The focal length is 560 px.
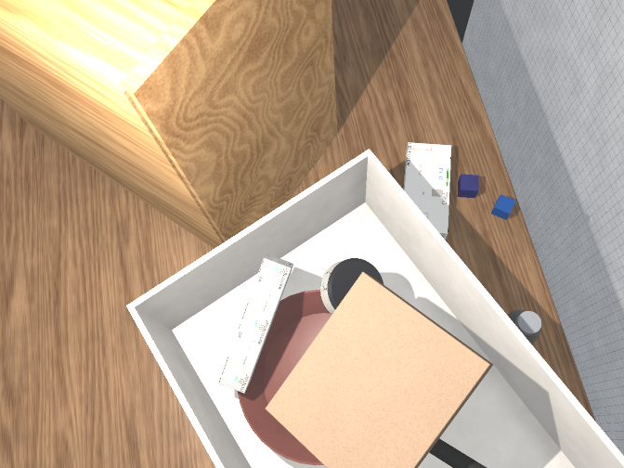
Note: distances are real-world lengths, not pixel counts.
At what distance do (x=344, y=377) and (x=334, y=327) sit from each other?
0.200ft

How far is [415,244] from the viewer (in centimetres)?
84.5

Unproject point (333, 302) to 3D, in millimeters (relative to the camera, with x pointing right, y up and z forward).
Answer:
(29, -91, 747)

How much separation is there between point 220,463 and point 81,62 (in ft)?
1.55

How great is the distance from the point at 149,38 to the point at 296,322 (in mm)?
496

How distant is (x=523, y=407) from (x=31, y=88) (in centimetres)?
81.3

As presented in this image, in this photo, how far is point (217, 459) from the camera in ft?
2.21

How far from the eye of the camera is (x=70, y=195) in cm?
100.1

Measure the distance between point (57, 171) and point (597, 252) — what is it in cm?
116.1

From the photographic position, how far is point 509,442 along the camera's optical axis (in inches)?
31.99

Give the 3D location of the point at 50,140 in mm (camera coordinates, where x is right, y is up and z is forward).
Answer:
(-492, 175, 1044)

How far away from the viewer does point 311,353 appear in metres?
0.69

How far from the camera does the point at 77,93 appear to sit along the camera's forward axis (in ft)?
1.91

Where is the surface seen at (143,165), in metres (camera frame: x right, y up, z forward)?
(-0.212, 0.086, 0.699)

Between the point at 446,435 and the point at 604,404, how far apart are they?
80.3 centimetres

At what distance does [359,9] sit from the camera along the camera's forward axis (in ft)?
3.60

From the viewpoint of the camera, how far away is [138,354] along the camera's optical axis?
89.4 cm

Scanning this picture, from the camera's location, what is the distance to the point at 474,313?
2.585ft
